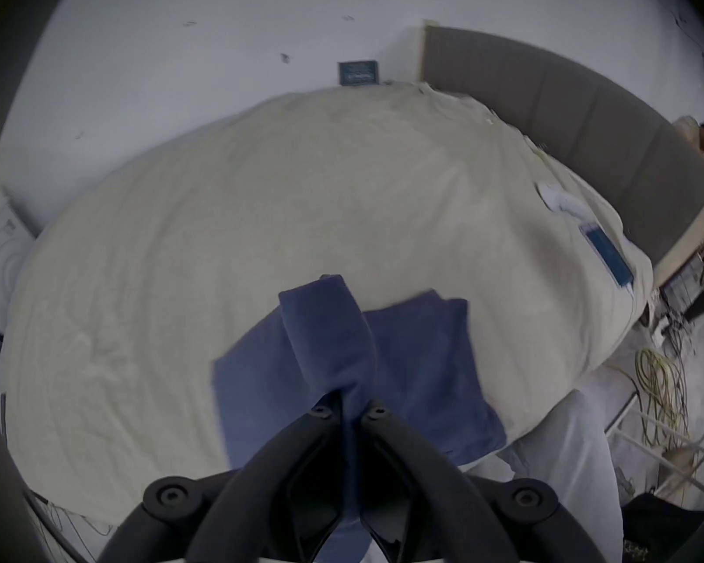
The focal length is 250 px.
[request] Can you tell how far pixel column 175, row 193 is from the camera?
[reply] 42.7 centimetres
[request] Is it the case that pixel column 312, row 87 is closer to the camera than pixel column 516, row 213? Answer yes or no.
[reply] No
[request] Next: depth of pixel column 235, row 192 minus depth of pixel column 283, row 239.
[reply] 6.7 centimetres
[request] how far away is pixel column 197, row 260 from the camera in this shot
[reply] 32.2 centimetres
